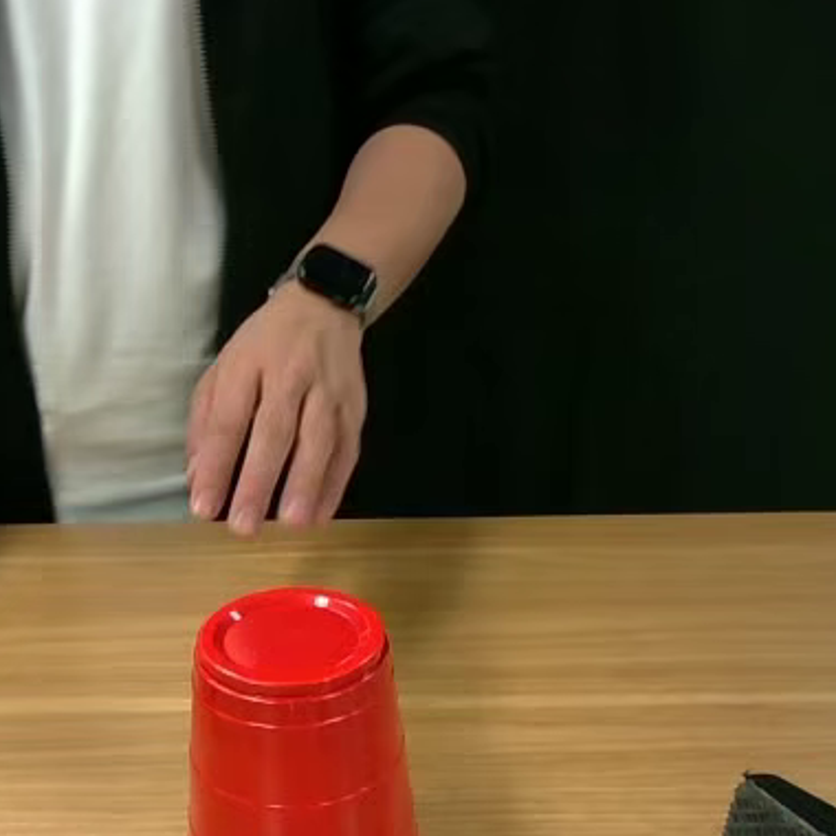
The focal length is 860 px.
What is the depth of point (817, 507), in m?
0.794
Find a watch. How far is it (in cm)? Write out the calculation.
Position in the image: (326, 269)
Endpoints: (292, 267), (376, 291)
Span in the image = sqrt((376 - 292)**2 + (291 - 267)**2) = 87 px
True span ~ 4.8 cm
Depth = focal length * true span / span in the image = 860 * 4.8 / 87 = 47.4 cm
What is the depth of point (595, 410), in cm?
75.1
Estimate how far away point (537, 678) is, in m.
0.439
